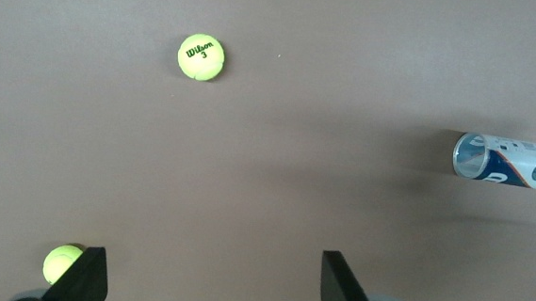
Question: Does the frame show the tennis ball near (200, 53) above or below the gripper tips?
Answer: above

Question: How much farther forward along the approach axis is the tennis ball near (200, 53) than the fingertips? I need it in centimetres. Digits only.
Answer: 37.3

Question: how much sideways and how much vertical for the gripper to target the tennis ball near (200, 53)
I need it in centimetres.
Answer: left: 4.4, up: 14.4

